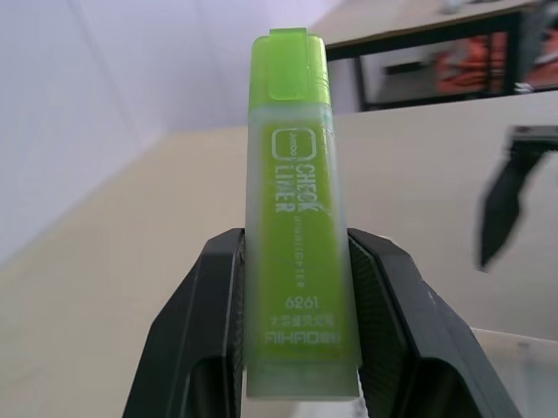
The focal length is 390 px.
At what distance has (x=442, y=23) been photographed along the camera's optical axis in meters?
1.090

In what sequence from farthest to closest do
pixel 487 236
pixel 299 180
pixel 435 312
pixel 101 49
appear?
pixel 101 49, pixel 487 236, pixel 299 180, pixel 435 312

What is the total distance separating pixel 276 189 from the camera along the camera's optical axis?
0.299ft

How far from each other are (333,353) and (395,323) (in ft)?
0.059

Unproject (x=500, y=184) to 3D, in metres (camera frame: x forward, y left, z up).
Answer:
(0.228, -0.129, 0.014)

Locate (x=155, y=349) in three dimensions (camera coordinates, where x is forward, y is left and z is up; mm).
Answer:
(59, 19, -22)

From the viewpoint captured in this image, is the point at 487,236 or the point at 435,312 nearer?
the point at 435,312

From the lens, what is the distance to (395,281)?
69mm

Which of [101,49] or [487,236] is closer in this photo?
[487,236]

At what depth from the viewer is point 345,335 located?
7.6 cm

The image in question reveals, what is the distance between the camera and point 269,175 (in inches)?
3.68

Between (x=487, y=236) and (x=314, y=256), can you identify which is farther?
(x=487, y=236)

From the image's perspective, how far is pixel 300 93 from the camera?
106mm

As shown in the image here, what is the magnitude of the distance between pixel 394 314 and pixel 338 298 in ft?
0.056

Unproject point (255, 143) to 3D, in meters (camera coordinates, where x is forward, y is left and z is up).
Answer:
(0.100, 0.006, 0.017)

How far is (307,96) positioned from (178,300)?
65 mm

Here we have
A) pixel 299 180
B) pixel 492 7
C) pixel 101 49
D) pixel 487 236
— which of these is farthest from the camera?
pixel 492 7

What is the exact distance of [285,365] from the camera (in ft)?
0.247

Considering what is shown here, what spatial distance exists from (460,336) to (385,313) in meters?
0.012

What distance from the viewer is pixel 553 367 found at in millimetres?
246

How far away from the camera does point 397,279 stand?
0.230 feet

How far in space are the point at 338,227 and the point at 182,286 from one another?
0.120 feet
